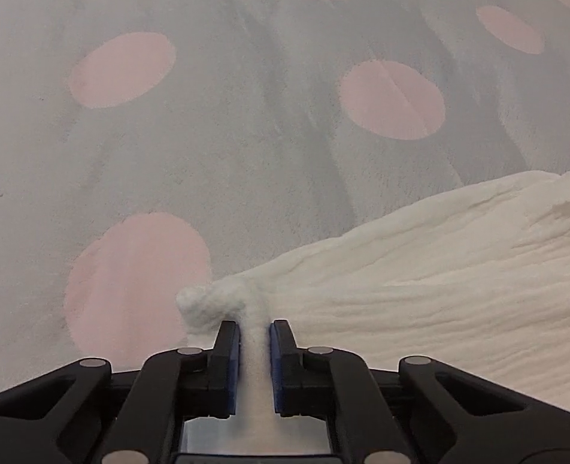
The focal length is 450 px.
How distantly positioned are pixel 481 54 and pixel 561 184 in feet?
0.506

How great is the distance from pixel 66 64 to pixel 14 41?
2.72 inches

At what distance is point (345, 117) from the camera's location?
258 millimetres

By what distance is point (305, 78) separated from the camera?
0.272 metres

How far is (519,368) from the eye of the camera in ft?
0.550

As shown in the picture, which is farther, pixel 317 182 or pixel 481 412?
pixel 317 182

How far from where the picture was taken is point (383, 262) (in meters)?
0.191

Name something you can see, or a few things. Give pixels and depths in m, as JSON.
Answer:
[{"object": "white crinkled garment", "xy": [524, 280], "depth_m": 0.178}, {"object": "bed", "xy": [196, 76], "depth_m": 0.264}]

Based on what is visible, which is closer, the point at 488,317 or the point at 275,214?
the point at 488,317

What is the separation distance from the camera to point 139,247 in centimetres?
20.6

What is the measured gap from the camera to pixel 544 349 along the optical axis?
170mm

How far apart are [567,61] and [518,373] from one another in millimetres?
314

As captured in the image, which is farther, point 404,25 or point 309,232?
point 404,25

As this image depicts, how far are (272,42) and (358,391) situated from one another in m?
0.259

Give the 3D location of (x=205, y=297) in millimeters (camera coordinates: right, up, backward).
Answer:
(-31, -26, -171)

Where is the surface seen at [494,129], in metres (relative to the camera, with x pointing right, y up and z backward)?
(0.141, 0.068, -0.269)

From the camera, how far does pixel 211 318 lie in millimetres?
170

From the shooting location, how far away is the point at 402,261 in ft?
0.627
